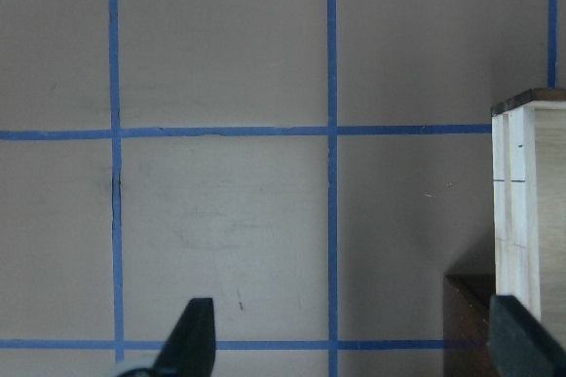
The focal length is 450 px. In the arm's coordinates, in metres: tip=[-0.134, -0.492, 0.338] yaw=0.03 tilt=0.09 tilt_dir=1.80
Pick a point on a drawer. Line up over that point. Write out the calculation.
Drawer: pixel (547, 202)
Spot straight below the gripper: (331, 192)
Offset right in the image ≈ 0.180 m
Offset up in the image ≈ 0.006 m (measured parallel to the ground, though from here the point appears below the landing spot)
Image right, in the arm's axes = (cos(yaw), sin(yaw)) = (cos(0.03), sin(0.03)) = (1.000, 0.030)
Image up, in the arm's axes = (-sin(yaw), cos(yaw)) = (-0.030, 1.000)
Move = offset right × image right + offset up × image up = 0.180 × (1.000, 0.030) + 0.006 × (-0.030, 1.000) = (0.180, 0.011) m
Target = tip + move = (-0.134, -0.492) + (0.180, 0.011) = (0.046, -0.481) m
Distance to move = √(0.180² + 0.011²) = 0.180 m
Lined up to begin with (within 0.02 m)? 0.180 ≥ 0.02, so no
